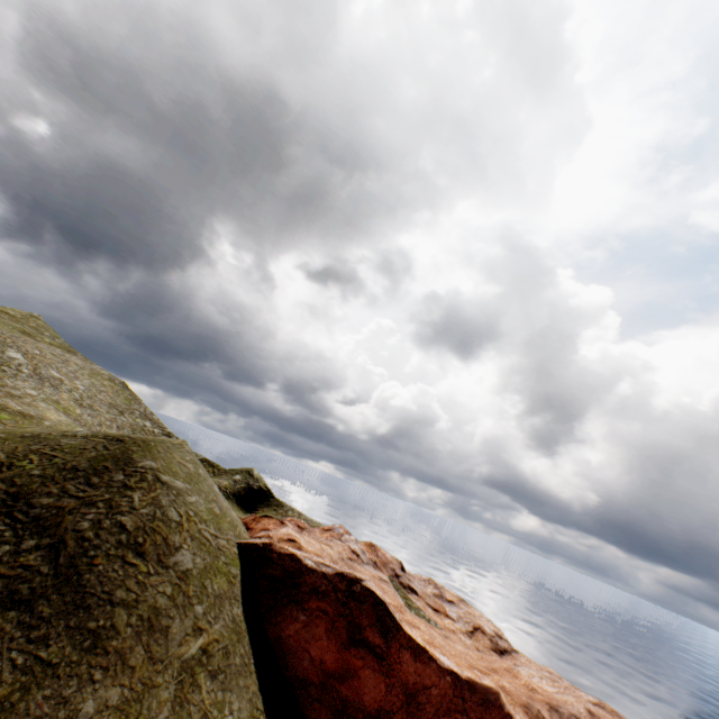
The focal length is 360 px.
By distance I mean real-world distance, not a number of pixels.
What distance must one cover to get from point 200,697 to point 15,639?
828cm

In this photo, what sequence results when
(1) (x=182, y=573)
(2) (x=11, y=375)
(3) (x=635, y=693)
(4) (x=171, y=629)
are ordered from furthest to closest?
(3) (x=635, y=693) > (2) (x=11, y=375) > (1) (x=182, y=573) > (4) (x=171, y=629)

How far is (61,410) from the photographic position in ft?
126

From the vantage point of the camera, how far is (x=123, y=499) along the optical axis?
21391 mm

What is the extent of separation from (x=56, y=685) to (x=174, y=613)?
17.2ft

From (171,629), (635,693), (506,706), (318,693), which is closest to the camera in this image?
(171,629)

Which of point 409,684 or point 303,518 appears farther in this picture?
point 303,518

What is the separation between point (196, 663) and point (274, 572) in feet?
25.4

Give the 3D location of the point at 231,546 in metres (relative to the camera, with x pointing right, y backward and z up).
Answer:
(-9.00, -25.38, -13.20)

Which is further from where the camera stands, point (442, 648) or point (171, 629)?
point (442, 648)

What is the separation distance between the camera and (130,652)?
16016 mm

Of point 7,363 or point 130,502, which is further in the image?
point 7,363

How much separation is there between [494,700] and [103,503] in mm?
28846

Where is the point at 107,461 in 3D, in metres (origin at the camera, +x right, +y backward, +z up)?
(-16.32, -23.27, -6.58)

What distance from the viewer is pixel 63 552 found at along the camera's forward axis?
1750cm

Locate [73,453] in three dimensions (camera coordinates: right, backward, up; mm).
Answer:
(-18466, -23219, -6059)

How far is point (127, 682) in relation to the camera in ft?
49.7

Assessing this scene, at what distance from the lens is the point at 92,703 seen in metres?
13.9

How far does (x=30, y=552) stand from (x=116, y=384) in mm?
47738

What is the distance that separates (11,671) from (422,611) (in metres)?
34.8

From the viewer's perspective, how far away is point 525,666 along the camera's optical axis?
1516 inches

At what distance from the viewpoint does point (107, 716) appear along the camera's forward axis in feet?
45.8

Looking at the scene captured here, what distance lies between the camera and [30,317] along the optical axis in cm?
6938
